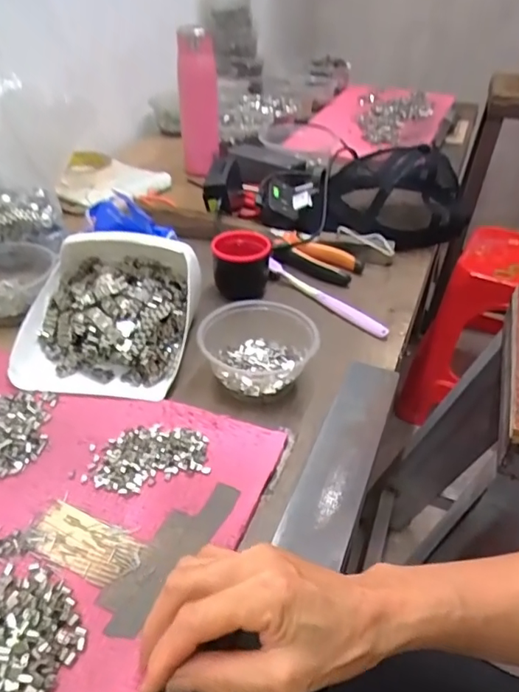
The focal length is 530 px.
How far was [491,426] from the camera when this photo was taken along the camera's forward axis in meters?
0.840

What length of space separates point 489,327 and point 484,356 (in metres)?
0.861

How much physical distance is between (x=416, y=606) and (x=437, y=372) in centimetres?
110.4

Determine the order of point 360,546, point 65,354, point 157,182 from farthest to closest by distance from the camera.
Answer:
point 360,546 → point 157,182 → point 65,354

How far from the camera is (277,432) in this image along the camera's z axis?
44.2cm

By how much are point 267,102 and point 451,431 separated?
2.340 ft

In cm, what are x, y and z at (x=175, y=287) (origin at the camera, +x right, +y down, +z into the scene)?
(-8.5, -6.0, 54.4)

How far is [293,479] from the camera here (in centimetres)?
41.1

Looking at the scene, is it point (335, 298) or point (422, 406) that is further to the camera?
point (422, 406)

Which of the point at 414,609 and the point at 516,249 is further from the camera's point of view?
the point at 516,249

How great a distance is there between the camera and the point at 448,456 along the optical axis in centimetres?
90.8

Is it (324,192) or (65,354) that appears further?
(324,192)

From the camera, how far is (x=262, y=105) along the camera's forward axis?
1.070 m

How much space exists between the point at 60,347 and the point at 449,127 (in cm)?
92.3

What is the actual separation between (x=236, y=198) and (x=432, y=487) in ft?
2.044

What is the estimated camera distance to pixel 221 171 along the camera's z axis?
721mm

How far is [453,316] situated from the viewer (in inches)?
49.71

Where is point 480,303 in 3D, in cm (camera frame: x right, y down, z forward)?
(50.1, -9.6, 121.2)

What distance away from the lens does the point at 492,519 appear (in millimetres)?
578

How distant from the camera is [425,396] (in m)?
1.378

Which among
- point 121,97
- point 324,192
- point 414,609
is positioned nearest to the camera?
point 414,609

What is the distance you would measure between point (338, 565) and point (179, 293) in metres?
0.302

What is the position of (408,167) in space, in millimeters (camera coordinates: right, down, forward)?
(203, -244, 731)
